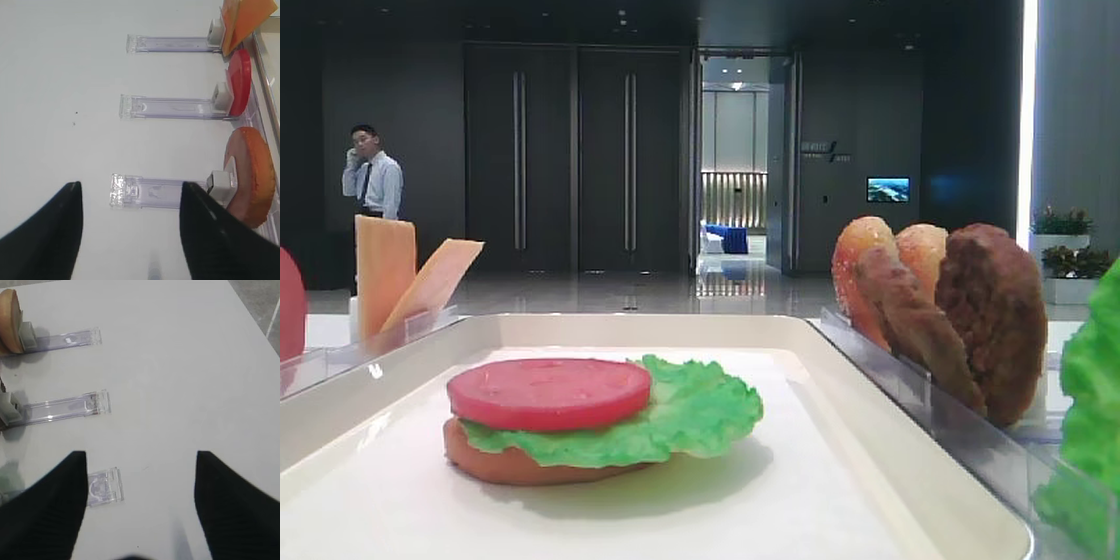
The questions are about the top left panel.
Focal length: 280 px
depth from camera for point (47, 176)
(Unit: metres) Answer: 0.347 m
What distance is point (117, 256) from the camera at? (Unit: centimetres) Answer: 29.7 cm
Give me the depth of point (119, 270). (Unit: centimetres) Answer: 29.0 cm
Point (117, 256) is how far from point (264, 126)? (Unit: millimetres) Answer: 245 mm
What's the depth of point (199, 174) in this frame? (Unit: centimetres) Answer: 34.7 cm
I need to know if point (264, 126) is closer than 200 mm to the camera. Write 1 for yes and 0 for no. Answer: 0
